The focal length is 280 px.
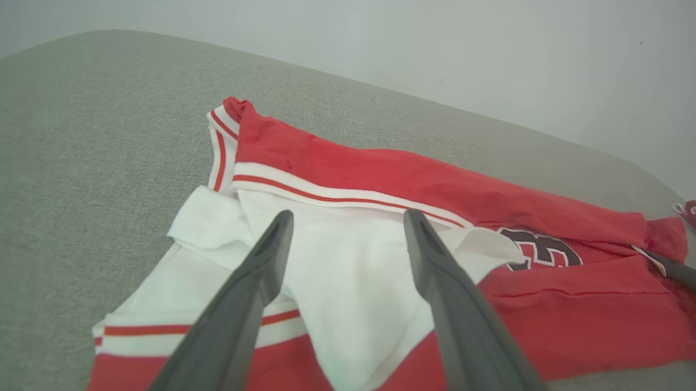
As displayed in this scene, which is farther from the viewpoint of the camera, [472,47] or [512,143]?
[472,47]

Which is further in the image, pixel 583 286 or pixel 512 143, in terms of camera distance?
pixel 512 143

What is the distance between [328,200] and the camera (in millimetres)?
195

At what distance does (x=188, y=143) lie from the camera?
21.0 centimetres

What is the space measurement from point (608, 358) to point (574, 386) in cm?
3.3

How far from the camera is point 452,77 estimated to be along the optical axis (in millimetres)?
623

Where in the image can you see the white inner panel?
(345, 267)

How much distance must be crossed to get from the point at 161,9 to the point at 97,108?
45.3cm

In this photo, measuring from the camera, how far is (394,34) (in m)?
0.572

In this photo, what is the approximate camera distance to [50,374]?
103mm

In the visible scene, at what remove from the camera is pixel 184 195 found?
0.176 metres

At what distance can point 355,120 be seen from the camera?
30.1cm

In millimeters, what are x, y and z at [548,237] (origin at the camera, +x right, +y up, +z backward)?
(173, -36, -231)

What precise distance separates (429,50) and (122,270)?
2.103ft

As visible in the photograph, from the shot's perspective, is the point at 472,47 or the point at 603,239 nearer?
the point at 603,239

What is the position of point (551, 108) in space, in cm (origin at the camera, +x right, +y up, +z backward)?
(49.7, 21.3, -66.9)

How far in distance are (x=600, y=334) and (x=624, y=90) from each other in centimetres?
76.3

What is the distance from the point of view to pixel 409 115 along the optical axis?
14.11 inches
